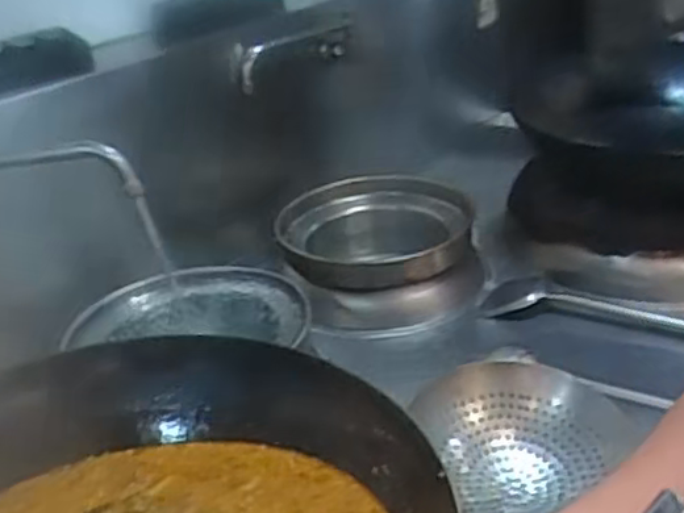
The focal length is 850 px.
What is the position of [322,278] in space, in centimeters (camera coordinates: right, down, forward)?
(-3.0, 3.4, 134.9)

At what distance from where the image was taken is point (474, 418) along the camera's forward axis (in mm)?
1029

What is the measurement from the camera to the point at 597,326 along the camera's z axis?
1214 millimetres

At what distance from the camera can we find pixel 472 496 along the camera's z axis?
981 mm

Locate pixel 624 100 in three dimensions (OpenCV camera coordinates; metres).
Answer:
(0.506, -0.280, 1.507)

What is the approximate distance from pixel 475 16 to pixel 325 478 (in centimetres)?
124.1

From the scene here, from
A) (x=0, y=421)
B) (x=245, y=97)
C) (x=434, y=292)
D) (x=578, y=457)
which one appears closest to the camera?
(x=0, y=421)

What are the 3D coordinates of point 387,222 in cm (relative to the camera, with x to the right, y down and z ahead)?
(8.1, -6.0, 151.7)

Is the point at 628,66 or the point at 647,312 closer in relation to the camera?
the point at 647,312

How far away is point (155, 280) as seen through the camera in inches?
50.73

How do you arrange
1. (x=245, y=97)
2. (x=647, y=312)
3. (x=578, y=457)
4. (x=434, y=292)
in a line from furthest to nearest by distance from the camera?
(x=245, y=97), (x=434, y=292), (x=647, y=312), (x=578, y=457)

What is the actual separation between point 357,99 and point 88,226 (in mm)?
575

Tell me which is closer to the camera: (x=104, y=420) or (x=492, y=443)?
(x=104, y=420)

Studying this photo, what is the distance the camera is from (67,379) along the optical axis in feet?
2.74

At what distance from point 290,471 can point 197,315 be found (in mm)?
443

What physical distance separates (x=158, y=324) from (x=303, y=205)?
15.72 inches

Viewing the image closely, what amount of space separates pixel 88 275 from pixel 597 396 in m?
0.90

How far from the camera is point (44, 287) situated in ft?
4.80

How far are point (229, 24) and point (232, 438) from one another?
0.74 meters

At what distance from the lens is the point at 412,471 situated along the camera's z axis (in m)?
0.72

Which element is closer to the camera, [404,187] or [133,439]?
[133,439]

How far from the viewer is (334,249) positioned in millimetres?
1486

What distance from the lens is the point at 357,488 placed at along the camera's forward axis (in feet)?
2.51
